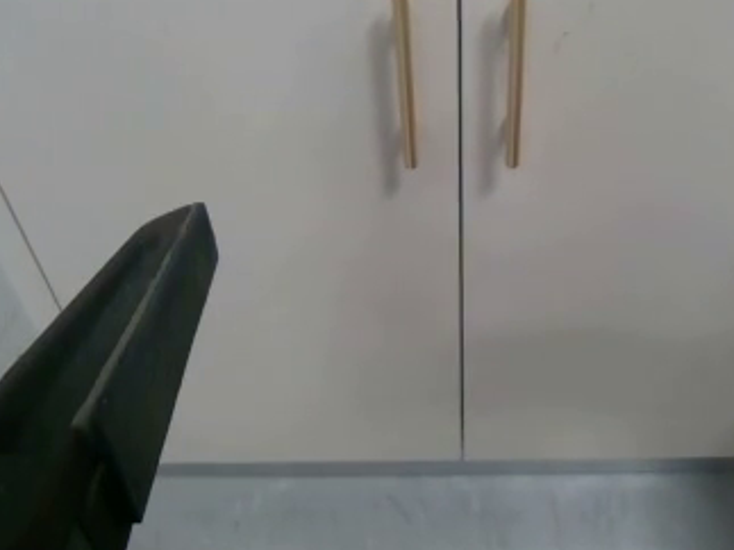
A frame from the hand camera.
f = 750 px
### is the spot at pixel (416, 467) more distant from the lens than the cabinet doors at pixel (664, 180)
[a] No [b] Yes
[b] Yes

### is the spot at pixel (526, 130) more distant from the lens than the spot at pixel (387, 317)
[a] No [b] Yes
[a] No

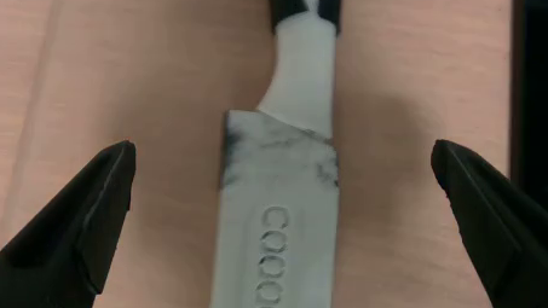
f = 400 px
### is the spot at pixel (506, 191) more distant from the lens than the knife at pixel (283, 233)
[a] No [b] Yes
[a] No

### is the spot at pixel (70, 215) more distant from the lens than the spot at pixel (347, 210)
[a] No [b] Yes
[a] No

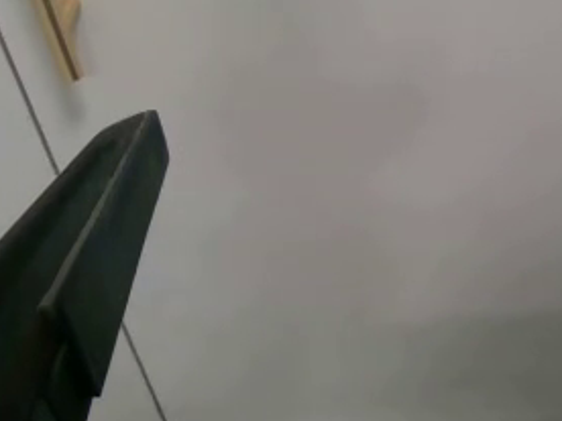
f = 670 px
### is the spot at pixel (334, 251) more distant from the lens than the cabinet door at pixel (385, 9)
[a] Yes [b] No
[a] Yes

### is the spot at pixel (302, 145) more distant from the lens than the spot at pixel (267, 269)
[a] Yes [b] No
[b] No

